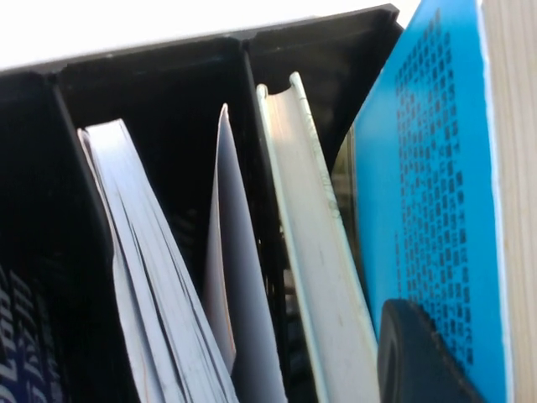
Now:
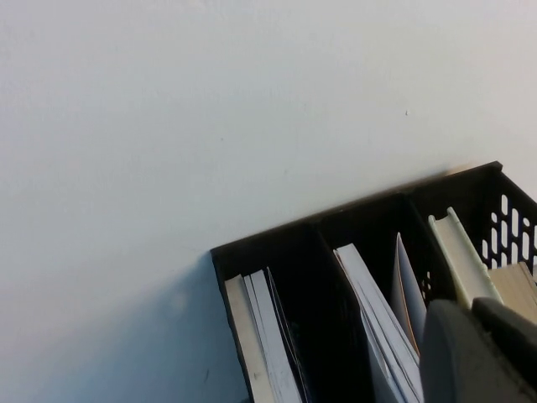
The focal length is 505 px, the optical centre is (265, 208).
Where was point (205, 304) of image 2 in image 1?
out of view
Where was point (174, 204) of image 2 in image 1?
out of view
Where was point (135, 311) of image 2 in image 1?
out of view
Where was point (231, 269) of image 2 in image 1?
out of view
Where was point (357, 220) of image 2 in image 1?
[145, 80]
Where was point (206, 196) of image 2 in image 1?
out of view
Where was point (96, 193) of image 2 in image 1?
out of view
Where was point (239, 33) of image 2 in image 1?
out of view
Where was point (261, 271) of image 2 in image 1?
out of view
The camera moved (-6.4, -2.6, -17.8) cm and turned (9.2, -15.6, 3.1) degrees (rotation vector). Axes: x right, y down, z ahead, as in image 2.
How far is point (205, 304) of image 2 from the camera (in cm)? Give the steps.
Same point in image 1: out of view, so can't triangulate
Estimated depth: about 41.4 cm
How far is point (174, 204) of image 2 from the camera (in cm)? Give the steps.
Same point in image 1: out of view, so can't triangulate
Estimated depth: about 33.0 cm
